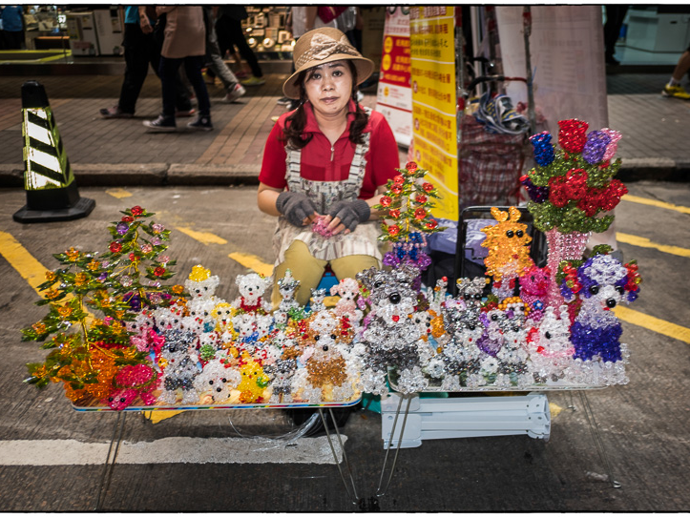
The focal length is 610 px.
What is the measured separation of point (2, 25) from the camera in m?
10.9

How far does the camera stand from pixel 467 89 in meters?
4.51

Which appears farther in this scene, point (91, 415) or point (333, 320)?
point (91, 415)

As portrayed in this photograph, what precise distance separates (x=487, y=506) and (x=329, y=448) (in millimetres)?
718

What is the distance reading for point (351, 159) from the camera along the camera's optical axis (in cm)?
287

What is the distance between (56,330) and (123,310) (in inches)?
10.1

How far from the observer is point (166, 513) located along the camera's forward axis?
2.32 m

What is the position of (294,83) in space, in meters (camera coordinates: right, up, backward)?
(-0.23, 0.81, -2.81)

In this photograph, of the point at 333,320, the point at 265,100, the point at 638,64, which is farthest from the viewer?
the point at 638,64

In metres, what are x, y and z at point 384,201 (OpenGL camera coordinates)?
(0.16, 0.23, -2.41)

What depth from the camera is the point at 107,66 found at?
1132cm

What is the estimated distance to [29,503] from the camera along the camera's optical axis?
95.5 inches

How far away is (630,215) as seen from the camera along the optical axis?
5.28 m

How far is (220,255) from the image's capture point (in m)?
4.60

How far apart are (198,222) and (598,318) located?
3858 millimetres

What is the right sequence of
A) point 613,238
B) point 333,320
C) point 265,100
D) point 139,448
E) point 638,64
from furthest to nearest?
point 638,64 → point 265,100 → point 613,238 → point 139,448 → point 333,320

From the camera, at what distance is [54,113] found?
8.35m

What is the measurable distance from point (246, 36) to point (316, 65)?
9.52 m

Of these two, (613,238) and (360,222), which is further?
(613,238)

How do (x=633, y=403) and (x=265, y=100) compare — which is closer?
(x=633, y=403)

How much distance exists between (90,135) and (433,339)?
6324mm

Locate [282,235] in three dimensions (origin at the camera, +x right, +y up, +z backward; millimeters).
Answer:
(-297, 112, -2922)

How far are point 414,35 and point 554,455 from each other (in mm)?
3247
